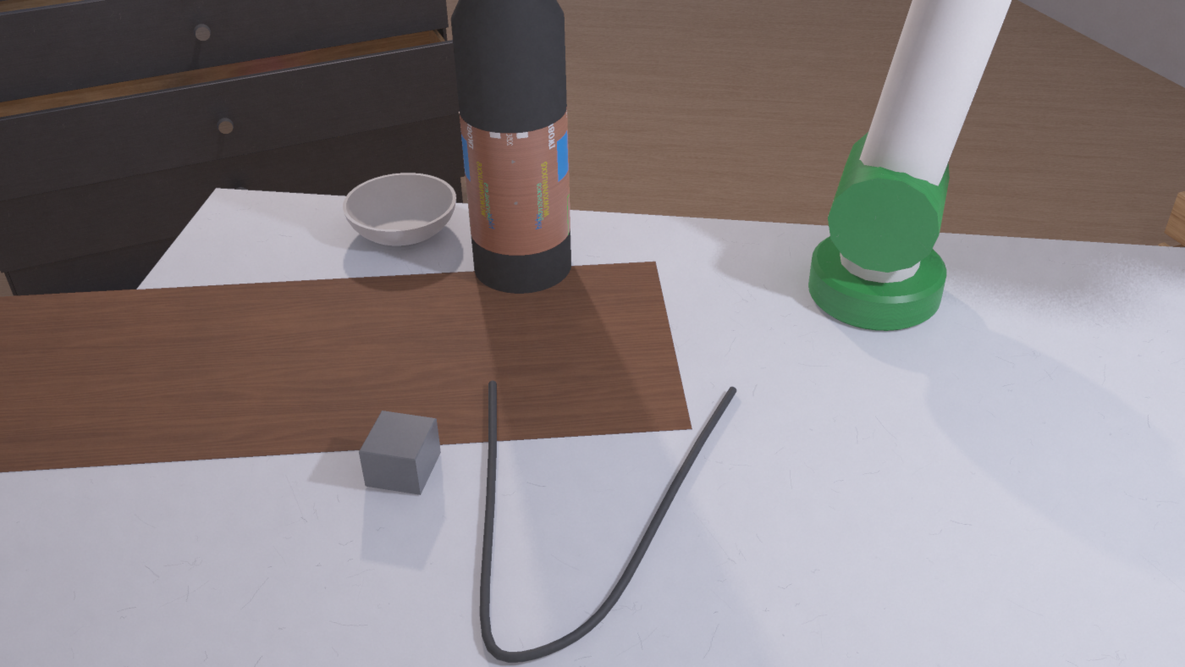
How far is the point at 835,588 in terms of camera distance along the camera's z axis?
0.719 metres

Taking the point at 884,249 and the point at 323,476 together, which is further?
the point at 884,249

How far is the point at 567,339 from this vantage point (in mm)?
927

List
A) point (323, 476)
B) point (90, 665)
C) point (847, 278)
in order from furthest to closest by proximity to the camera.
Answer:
point (847, 278), point (323, 476), point (90, 665)

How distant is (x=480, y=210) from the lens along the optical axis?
37.04 inches

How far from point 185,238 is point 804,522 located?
64.1 cm

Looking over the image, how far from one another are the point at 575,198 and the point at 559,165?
1884mm

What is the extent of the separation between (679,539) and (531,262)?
0.307 m

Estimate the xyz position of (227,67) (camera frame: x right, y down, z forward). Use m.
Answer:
(-0.681, -0.496, 2.095)

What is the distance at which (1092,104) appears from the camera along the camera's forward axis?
10.392 ft

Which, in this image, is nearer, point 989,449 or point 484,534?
point 484,534

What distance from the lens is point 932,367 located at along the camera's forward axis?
893 millimetres

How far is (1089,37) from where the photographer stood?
11.581 ft

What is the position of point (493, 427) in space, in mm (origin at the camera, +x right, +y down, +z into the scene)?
(-74, 70, 833)

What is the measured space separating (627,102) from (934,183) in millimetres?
2406

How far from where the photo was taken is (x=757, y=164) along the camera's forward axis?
9.583 feet

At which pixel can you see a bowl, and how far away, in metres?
(399,208), 1.083 metres

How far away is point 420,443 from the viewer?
0.780 m
